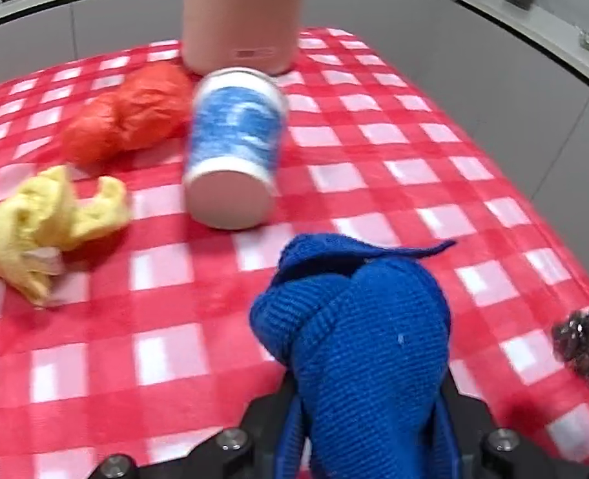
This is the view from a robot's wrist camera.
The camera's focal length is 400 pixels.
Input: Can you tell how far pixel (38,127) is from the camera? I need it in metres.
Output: 0.315 metres
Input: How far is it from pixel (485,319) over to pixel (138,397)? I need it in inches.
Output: 7.5 inches
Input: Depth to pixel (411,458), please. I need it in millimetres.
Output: 75 millimetres
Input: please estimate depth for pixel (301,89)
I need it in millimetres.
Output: 374 millimetres
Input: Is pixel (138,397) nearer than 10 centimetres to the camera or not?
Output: no
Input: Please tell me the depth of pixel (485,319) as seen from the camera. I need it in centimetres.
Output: 20.6 centimetres
